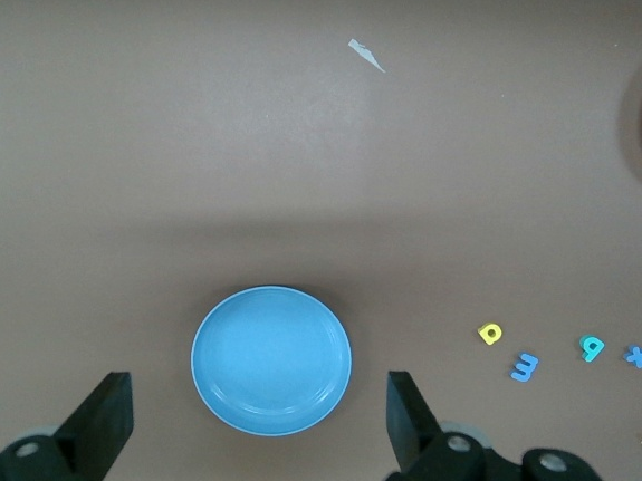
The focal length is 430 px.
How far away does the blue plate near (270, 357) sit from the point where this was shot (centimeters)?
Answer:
approximately 55.2 cm
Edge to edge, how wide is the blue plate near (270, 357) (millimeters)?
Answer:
approximately 194 mm
